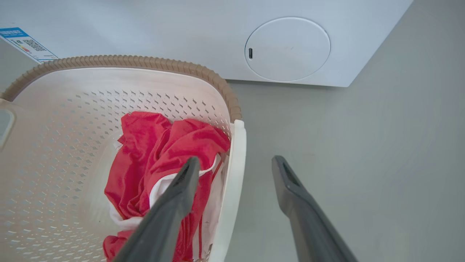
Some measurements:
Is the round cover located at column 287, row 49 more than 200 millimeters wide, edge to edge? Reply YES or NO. NO
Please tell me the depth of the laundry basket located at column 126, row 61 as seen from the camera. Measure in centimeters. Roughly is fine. roughly 19 centimeters
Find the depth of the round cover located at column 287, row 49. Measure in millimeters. roughly 227 millimeters
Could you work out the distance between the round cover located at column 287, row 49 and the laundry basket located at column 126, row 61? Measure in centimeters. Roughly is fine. roughly 19 centimeters
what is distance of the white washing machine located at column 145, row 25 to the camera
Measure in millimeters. roughly 228 millimeters
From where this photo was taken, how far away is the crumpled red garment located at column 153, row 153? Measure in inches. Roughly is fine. roughly 9 inches
